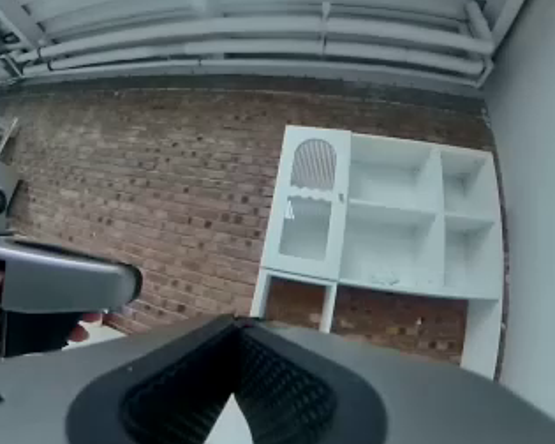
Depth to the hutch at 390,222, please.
1.28 m
